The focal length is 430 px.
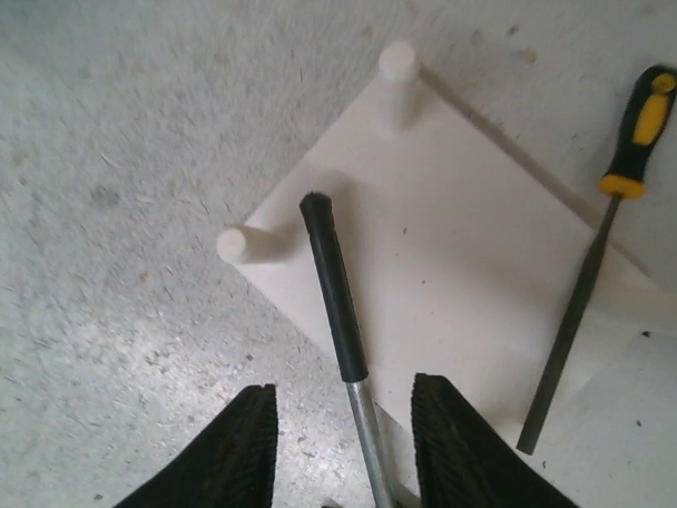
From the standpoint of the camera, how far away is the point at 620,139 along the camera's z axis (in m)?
0.190

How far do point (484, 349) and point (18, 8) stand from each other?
293mm

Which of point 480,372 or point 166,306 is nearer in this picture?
point 480,372

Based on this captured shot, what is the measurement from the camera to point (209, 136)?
0.215 m

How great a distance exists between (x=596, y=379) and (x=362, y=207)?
0.134 meters

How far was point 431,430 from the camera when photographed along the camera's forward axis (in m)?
0.073

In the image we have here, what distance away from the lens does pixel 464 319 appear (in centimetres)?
19.4

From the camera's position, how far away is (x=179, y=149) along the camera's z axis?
0.216 m

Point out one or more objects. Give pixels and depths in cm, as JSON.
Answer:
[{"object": "hammer shaft", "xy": [364, 414], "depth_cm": 19.6}, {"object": "yellow-black handle", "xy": [637, 130], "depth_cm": 18.5}]

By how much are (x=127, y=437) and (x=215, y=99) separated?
179 mm

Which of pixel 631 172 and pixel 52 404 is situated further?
pixel 52 404

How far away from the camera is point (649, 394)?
0.198m

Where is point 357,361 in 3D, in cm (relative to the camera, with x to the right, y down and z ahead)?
(0.8, 4.5, 18.4)

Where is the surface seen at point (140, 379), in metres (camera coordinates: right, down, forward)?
(-0.102, 0.065, 0.221)

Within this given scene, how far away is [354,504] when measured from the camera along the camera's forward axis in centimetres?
21.0

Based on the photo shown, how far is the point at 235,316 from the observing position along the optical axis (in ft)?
0.708

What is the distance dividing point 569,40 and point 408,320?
0.151 m
